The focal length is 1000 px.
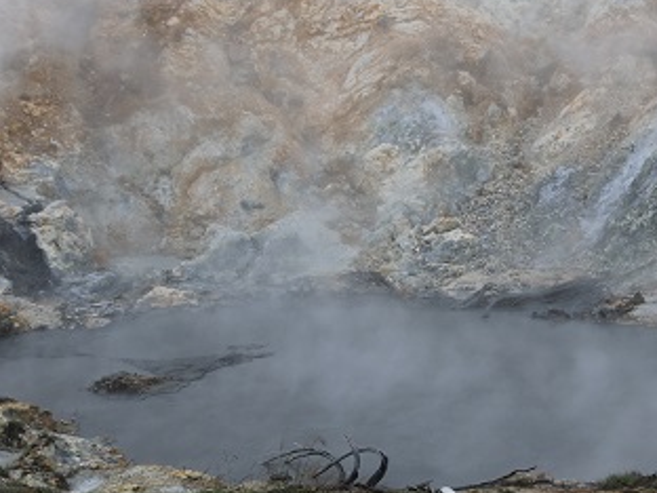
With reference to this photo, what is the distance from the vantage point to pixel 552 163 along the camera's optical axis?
636 inches

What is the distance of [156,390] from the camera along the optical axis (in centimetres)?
1169

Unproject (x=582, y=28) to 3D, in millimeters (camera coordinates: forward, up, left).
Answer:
(17780, 3972, -4605)

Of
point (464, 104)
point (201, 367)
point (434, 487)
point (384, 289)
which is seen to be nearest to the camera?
point (434, 487)

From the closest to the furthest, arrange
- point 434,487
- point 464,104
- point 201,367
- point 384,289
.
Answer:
1. point 434,487
2. point 201,367
3. point 384,289
4. point 464,104

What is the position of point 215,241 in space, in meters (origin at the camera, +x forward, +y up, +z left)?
(16.28, 0.08, 1.78)

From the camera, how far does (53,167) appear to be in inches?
674

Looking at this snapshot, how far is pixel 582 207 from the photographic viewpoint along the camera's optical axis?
15103 millimetres

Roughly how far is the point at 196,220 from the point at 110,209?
141 centimetres

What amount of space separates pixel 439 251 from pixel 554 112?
3.88 m

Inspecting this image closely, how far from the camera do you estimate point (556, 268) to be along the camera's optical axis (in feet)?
46.9

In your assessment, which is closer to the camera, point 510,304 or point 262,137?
point 510,304

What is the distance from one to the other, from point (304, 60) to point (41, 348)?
27.0 ft

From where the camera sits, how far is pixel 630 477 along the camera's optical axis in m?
7.86

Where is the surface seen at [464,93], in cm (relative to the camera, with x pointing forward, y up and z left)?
(1745, 269, -239)

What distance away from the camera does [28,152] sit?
1720 centimetres

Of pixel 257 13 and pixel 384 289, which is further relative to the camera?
pixel 257 13

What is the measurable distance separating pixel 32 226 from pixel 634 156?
9.34 metres

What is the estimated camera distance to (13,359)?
42.5ft

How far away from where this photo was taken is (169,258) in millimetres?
16396

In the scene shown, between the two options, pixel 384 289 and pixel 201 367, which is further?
pixel 384 289

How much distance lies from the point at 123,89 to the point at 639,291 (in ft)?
32.8

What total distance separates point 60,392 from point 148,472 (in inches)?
121
